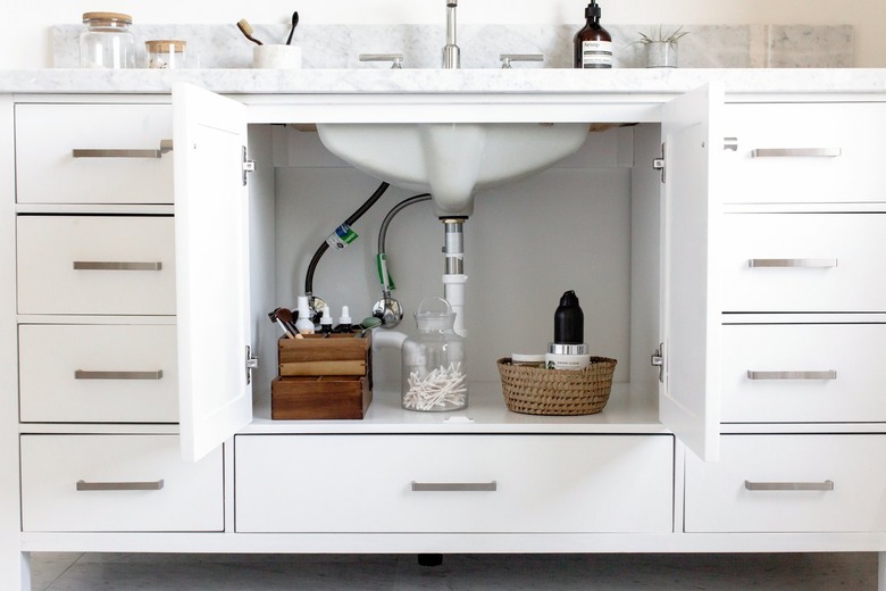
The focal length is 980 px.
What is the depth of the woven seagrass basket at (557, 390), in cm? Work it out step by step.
Opposite edges: (501, 386), (612, 385)
True size ≈ 19.5 cm
Size in the image = √((612 − 501)² + (386 − 385)²) = 111 px
Depth = focal length × true size ÷ size in the image = 980 × 19.5 ÷ 111 = 172.2 cm
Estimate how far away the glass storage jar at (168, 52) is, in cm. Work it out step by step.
Opposite edges: (146, 54), (186, 54)
True size ≈ 7.9 cm
Size in the image = 186 − 146 = 40 px
Depth = focal length × true size ÷ size in the image = 980 × 7.9 ÷ 40 = 193.6 cm
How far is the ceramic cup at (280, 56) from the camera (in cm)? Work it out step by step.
Opposite edges: (253, 56), (301, 58)
True size ≈ 9.7 cm
Size in the image = √((301 − 253)² + (58 − 56)²) = 48 px
Depth = focal length × true size ÷ size in the image = 980 × 9.7 ÷ 48 = 198.0 cm
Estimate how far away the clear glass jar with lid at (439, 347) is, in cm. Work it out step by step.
Opposite edges: (434, 296), (434, 412)
True size ≈ 21.3 cm
Size in the image = 412 − 296 = 116 px
Depth = focal length × true size ÷ size in the image = 980 × 21.3 ÷ 116 = 179.9 cm
